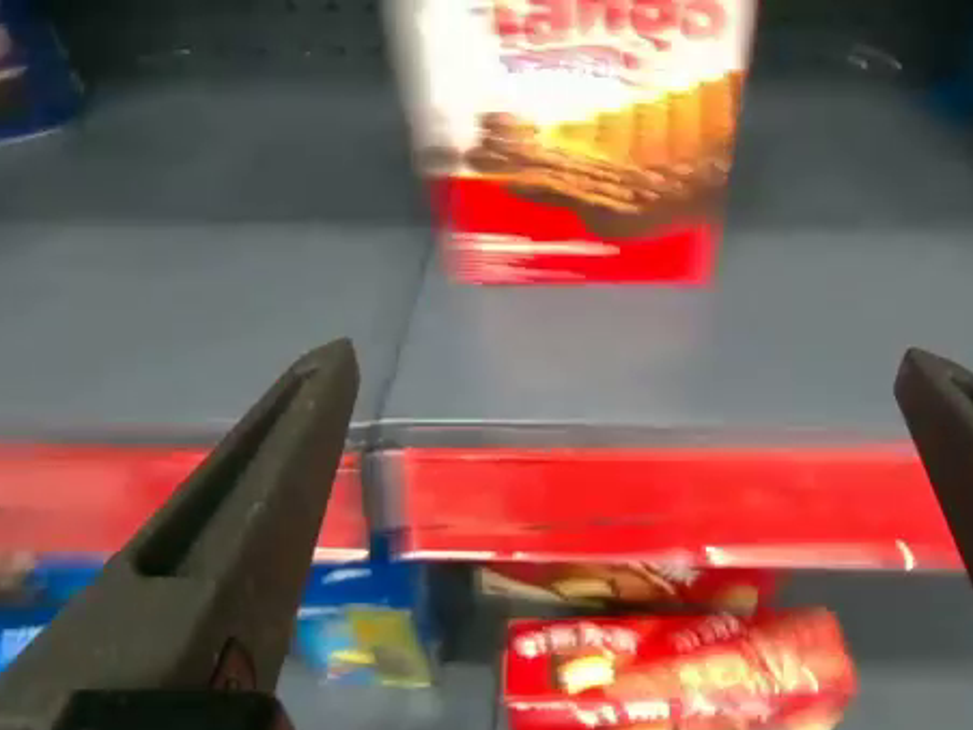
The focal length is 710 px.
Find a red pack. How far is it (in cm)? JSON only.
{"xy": [683, 668], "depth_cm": 48.3}
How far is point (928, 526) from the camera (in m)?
0.228
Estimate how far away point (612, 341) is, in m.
0.266
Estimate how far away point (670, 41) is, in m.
0.229
